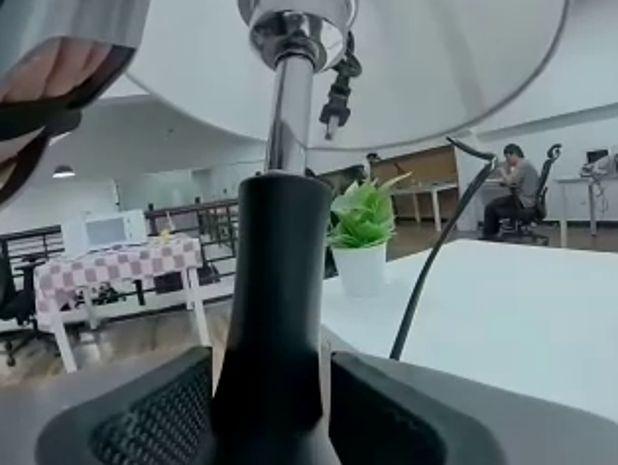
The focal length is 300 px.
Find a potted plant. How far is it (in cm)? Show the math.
Location: (361, 225)
Edge pixels: (347, 293), (371, 179)
Size in the image = √((371 − 347)² + (293 − 179)²) = 116 px
True size ≈ 23.0 cm
Distance = focal length × true size ÷ size in the image = 300 × 23.0 ÷ 116 = 59.5 cm
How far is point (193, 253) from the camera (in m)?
1.866
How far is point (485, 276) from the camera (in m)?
0.543
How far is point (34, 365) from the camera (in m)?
1.738
